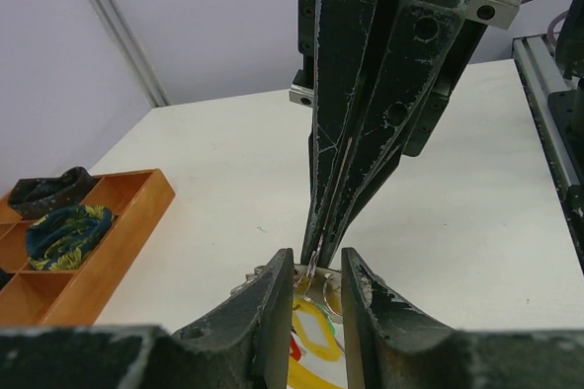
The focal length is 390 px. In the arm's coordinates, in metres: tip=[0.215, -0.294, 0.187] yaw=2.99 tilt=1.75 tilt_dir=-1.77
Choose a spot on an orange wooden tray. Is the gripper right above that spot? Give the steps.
Orange wooden tray: pixel (38, 297)
Going straight down, the gripper lands at: (336, 301)
Gap right in the picture ≈ -0.362 m
Gap up in the picture ≈ 0.158 m
Picture right, in the arm's axes = (cos(yaw), sin(yaw)) = (cos(2.99), sin(2.99)) = (-0.989, 0.151)
Picture up, in the arm's axes = (-sin(yaw), cos(yaw)) = (-0.151, -0.989)
Move = gap right × picture right + gap up × picture up = -0.362 × (-0.989, 0.151) + 0.158 × (-0.151, -0.989) = (0.334, -0.211) m
New position = tip + move = (0.215, -0.294) + (0.334, -0.211) = (0.549, -0.505) m
Length of the move = √(0.334² + (-0.211)²) = 0.395 m
Lined up (within 0.02 m)? 0.395 ≥ 0.02, so no
